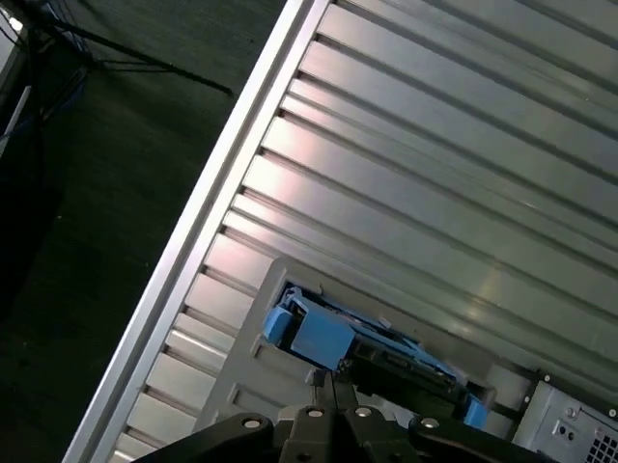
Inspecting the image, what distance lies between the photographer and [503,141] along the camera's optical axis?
1.154 ft

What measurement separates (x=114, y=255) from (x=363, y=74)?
101.9 cm

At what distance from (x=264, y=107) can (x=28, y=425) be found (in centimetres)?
129.3

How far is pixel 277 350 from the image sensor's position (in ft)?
1.068

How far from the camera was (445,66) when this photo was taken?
35.3 cm

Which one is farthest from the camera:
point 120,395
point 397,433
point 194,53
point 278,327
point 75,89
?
point 194,53

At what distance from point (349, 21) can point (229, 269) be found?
0.838ft

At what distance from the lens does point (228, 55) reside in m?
1.172

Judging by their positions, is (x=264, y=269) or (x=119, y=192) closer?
(x=264, y=269)

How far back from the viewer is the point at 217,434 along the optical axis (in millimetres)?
99

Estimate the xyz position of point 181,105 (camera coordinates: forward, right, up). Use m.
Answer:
(1.156, -0.384, 0.399)

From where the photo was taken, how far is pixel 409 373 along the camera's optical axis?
0.635ft

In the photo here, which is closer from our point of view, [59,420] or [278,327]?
[278,327]

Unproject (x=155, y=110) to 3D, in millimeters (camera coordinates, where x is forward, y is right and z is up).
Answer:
(1156, -461, 385)

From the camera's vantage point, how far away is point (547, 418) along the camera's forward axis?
328 millimetres

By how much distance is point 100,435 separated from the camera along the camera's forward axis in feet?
1.111

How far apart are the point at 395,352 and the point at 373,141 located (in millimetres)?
213

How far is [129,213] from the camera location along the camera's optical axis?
1.137m

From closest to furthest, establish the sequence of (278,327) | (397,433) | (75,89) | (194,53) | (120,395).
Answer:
(397,433), (278,327), (120,395), (75,89), (194,53)

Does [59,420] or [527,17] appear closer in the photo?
[527,17]

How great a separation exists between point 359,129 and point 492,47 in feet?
0.485

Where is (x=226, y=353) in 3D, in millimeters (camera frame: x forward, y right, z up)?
(342, -73, -104)

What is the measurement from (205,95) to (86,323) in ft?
2.527
